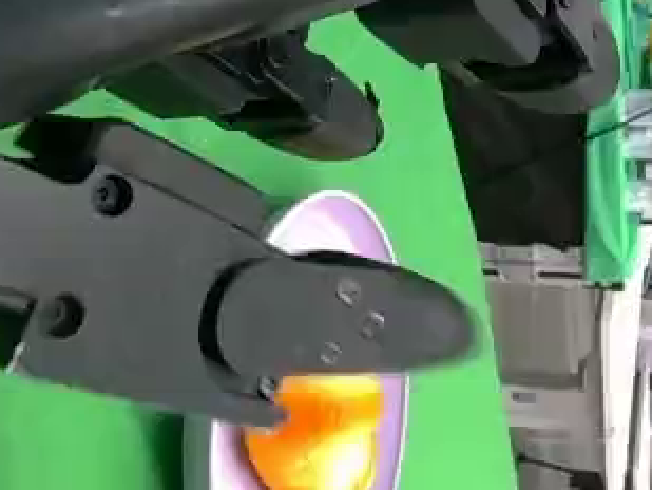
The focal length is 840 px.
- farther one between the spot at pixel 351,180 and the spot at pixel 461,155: The spot at pixel 461,155
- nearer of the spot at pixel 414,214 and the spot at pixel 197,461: The spot at pixel 197,461
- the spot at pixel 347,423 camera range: 35.2 cm
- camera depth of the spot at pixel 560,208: 115.2 cm
